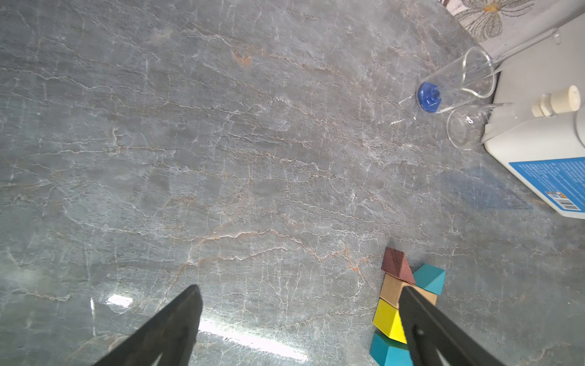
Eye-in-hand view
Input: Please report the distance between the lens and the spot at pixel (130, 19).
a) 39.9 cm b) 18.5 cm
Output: b
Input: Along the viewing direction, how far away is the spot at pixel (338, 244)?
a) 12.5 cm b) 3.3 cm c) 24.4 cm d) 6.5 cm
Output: c
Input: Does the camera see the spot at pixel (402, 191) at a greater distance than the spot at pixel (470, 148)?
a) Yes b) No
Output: b
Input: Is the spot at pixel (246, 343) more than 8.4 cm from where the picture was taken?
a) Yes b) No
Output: a
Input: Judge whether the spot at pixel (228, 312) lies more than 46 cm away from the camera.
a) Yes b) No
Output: b
